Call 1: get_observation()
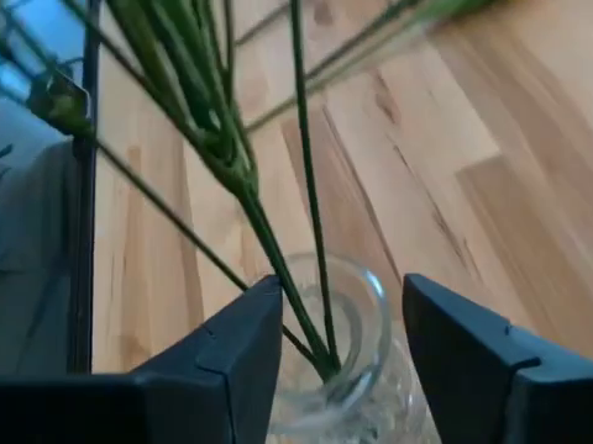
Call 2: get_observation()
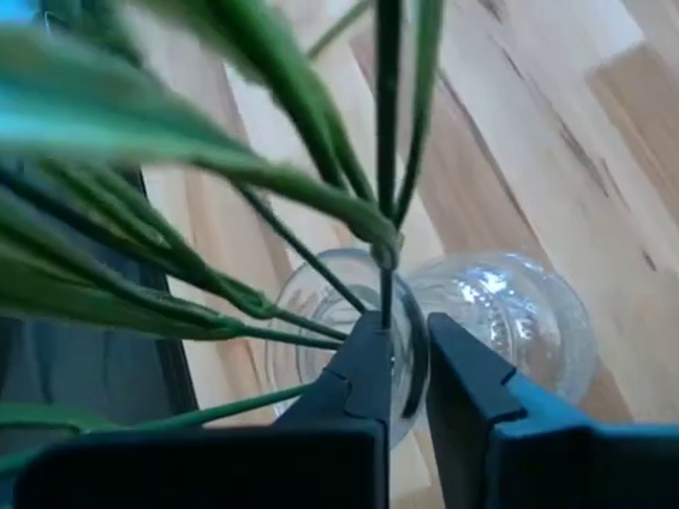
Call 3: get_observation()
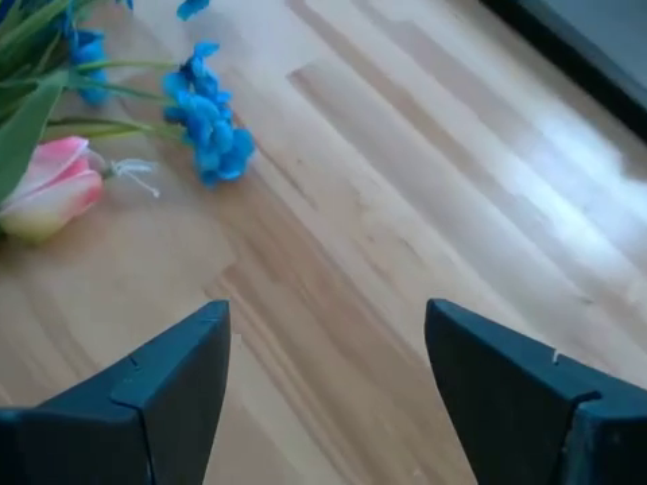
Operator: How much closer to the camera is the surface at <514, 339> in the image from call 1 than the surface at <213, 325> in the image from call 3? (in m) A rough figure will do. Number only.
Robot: 0.02
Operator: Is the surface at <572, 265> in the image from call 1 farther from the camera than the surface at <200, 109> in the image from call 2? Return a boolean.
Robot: false
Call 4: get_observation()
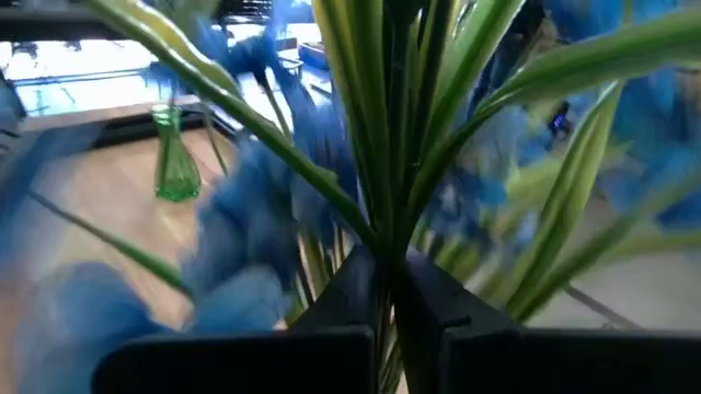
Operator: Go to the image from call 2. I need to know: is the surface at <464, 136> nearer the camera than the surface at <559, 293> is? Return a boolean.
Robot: false
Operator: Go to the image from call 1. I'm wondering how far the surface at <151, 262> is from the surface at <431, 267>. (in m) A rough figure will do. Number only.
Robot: 0.21
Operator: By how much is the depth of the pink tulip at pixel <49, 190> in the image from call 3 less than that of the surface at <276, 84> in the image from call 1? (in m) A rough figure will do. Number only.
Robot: 0.18
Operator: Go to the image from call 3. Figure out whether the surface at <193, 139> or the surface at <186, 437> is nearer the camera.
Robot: surface at <186, 437>
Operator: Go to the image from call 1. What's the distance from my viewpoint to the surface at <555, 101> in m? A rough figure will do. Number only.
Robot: 0.25
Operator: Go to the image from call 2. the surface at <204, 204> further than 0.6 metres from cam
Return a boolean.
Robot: false
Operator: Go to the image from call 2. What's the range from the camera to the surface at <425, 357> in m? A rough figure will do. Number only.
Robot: 0.10
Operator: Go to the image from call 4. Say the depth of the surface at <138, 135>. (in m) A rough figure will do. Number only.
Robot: 0.65
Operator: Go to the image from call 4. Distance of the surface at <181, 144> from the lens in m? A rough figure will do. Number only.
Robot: 0.49
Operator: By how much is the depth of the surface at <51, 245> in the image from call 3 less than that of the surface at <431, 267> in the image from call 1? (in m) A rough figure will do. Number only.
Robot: 0.05
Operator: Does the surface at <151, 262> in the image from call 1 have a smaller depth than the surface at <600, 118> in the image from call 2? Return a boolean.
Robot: false
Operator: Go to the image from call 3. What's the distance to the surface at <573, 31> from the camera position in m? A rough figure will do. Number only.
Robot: 0.33
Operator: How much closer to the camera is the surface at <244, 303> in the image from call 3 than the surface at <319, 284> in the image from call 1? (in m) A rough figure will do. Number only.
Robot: 0.05
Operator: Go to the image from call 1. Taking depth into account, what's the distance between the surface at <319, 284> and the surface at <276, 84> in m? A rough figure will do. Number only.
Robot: 0.19
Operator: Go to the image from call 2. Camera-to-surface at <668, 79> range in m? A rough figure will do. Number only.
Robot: 0.20
